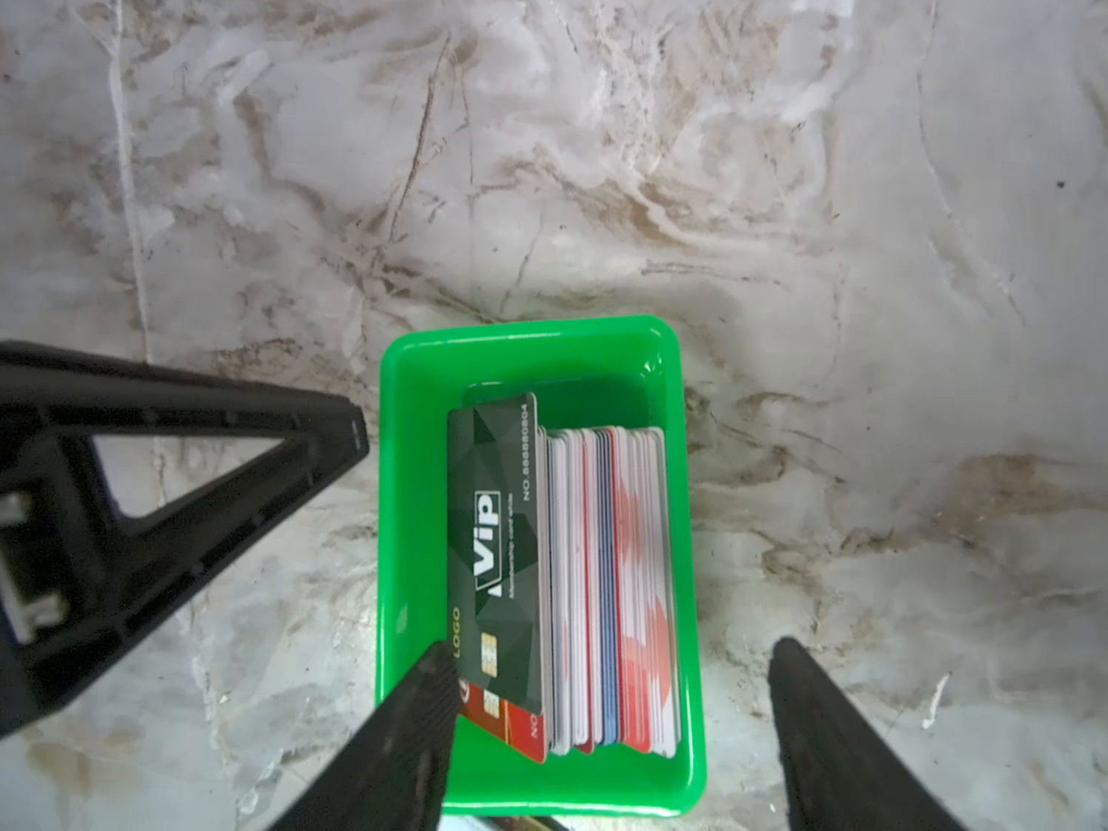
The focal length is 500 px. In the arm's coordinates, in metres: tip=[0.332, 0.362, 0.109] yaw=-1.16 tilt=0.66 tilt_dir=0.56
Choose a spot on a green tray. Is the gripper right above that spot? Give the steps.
Green tray: at (471, 366)
Where the gripper would land: (630, 602)
Error right in the picture ≈ -0.055 m
Error up in the picture ≈ 0.070 m
Picture right, in the arm's axes = (cos(yaw), sin(yaw)) = (cos(-1.16), sin(-1.16)) = (0.399, -0.917)
Picture up, in the arm's axes = (-sin(yaw), cos(yaw)) = (0.917, 0.399)
Move = error right · picture right + error up · picture up = -0.055 · (0.399, -0.917) + 0.070 · (0.917, 0.399) = (0.042, 0.078) m
Goal = tip + move = (0.332, 0.362) + (0.042, 0.078) = (0.374, 0.440) m
Distance to move = √(0.042² + 0.078²) = 0.089 m
Lined up (within 0.02 m)? 0.089 ≥ 0.02, so no
